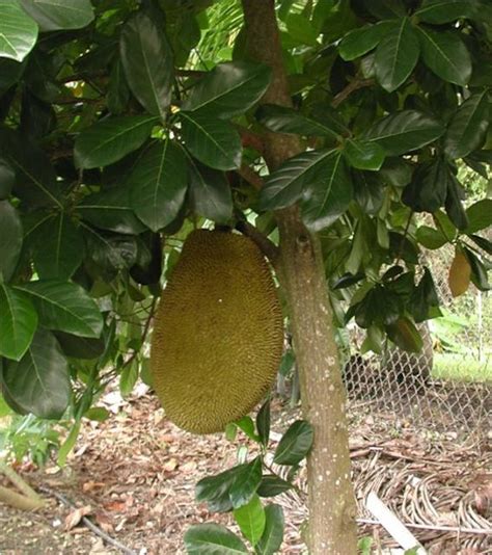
> Before I go further, how long is the jackfruit at pixel 215,332? A rough figure will do. Use a full sentence.
From one end to the other, the jackfruit at pixel 215,332 is roughly 0.4 m.
> Not the length, the width: how wide is the jackfruit at pixel 215,332? A rough figure will do. Use a full sentence.
The jackfruit at pixel 215,332 is roughly 0.2 m across.
> Compute the depth of the jackfruit at pixel 215,332 in camera coordinates. A rough figure will do. Use a full sentence.
The estimated depth of the jackfruit at pixel 215,332 from the camera is 2.0 m.
> Need the closer of the green leaf at pixel 147,62 and the small branch at pixel 260,241 to the camera. Use a full sentence.
Comparing the green leaf at pixel 147,62 with the small branch at pixel 260,241, the nearer to the camera is the green leaf.
